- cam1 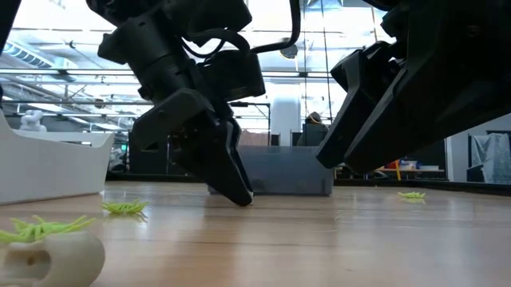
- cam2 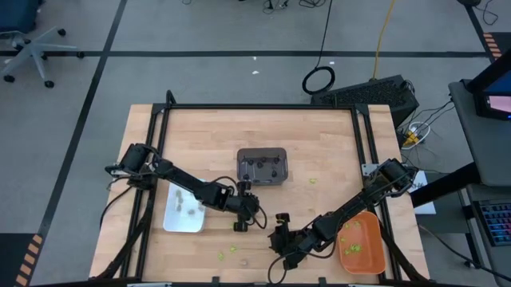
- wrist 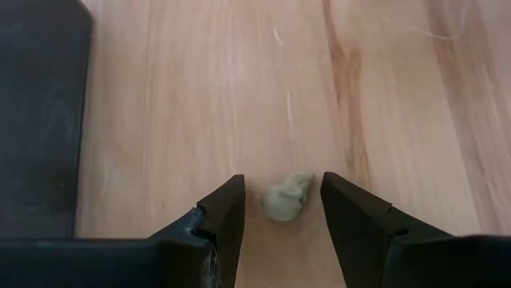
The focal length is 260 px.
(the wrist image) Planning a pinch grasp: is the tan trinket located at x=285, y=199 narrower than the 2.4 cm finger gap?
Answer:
yep
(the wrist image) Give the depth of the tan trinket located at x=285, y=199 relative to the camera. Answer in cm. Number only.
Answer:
9.9
